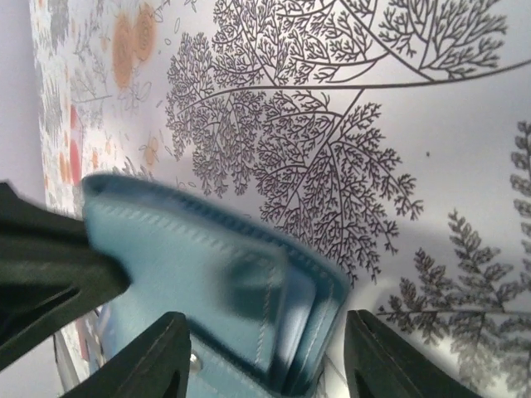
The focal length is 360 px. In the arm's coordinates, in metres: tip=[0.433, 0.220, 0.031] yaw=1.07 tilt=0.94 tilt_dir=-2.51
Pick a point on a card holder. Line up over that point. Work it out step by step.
Card holder: at (215, 267)
Going straight down, the gripper lands at: (274, 327)
Error right in the picture: about -0.012 m
Error up in the picture: about 0.016 m
Picture right, in the arm's axes = (cos(yaw), sin(yaw)) = (cos(1.07), sin(1.07)) = (0.480, 0.877)
Picture up, in the arm's axes = (-sin(yaw), cos(yaw)) = (-0.877, 0.480)
Move = error right * picture right + error up * picture up = -0.012 * (0.480, 0.877) + 0.016 * (-0.877, 0.480) = (-0.020, -0.003) m
Target = tip + move = (0.433, 0.220) + (-0.020, -0.003) = (0.413, 0.217) m
Distance to move = sqrt((-0.020)^2 + (-0.003)^2) = 0.02022 m
Lined up to begin with (within 0.02 m)? 0.02022 >= 0.02, so no
